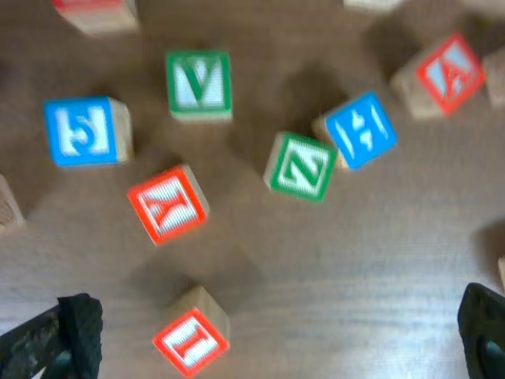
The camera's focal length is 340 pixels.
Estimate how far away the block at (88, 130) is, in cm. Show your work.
Real size ≈ 3.2 cm
Edges: (87, 98), (91, 165)
Apparent size = √((91 - 87)² + (165 - 98)²) = 67 px
Depth = focal length · real size / apparent size = 340 · 3.2 / 67 = 16.2 cm
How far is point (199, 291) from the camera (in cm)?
20.3
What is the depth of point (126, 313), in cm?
20.8
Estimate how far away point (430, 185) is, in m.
0.22
